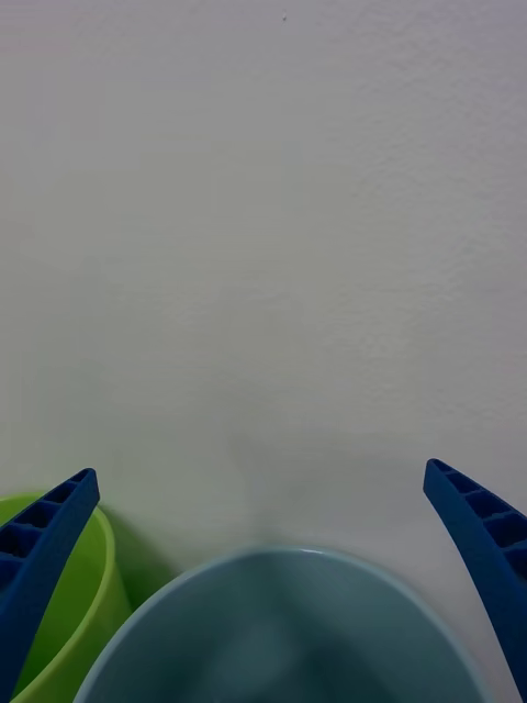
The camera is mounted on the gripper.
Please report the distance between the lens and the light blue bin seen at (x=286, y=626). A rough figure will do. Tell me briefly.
It's about 24 cm away.
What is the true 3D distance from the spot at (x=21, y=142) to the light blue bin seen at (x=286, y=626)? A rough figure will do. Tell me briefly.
I get 29 cm.
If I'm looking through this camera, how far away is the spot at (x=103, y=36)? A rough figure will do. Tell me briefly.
It's roughly 18 cm from the lens.
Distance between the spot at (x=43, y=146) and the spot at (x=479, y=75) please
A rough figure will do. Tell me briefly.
~18 cm
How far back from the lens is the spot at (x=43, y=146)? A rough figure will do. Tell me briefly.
I'd say 20 cm.
